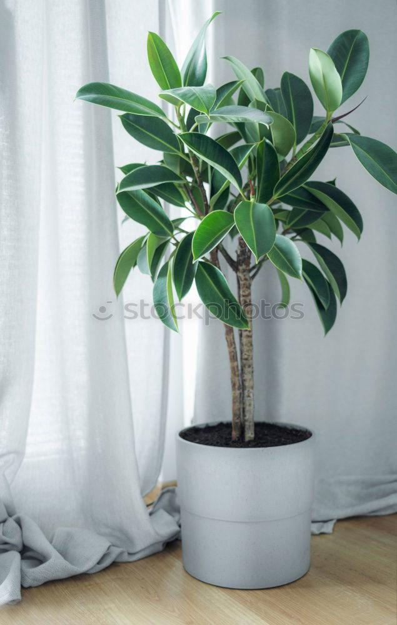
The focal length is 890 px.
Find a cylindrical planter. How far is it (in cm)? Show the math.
Pixel: (246, 512)
Opposite edges: (214, 424), (251, 588)
Size in the image = √((251 − 214)² + (588 − 424)²) = 168 px
Real size ≈ 32.8 cm
Distance = focal length × real size / size in the image = 890 × 32.8 / 168 = 173.8 cm
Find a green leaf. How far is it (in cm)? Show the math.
Pixel: (118, 99)
Opposite edges: (79, 89), (164, 112)
Size in the image = √((164 − 79)² + (112 − 89)²) = 88 px
Real size ≈ 15.7 cm
Distance = focal length × real size / size in the image = 890 × 15.7 / 88 = 158.8 cm
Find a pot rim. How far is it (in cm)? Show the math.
Pixel: (246, 448)
Opposite edges: (175, 437), (314, 438)
Size in the image = √((314 − 175)² + (438 − 437)²) = 139 px
Real size ≈ 27.3 cm
Distance = focal length × real size / size in the image = 890 × 27.3 / 139 = 174.8 cm
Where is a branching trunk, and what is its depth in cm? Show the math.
Pixel: (247, 340)
Opposite edges: (241, 239), (249, 440)
Size in the image = √((249 − 241)² + (440 − 239)²) = 201 px
Real size ≈ 41.0 cm
Distance = focal length × real size / size in the image = 890 × 41.0 / 201 = 181.5 cm
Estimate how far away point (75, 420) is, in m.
1.957
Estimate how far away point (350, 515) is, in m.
2.115
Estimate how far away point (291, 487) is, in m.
1.742
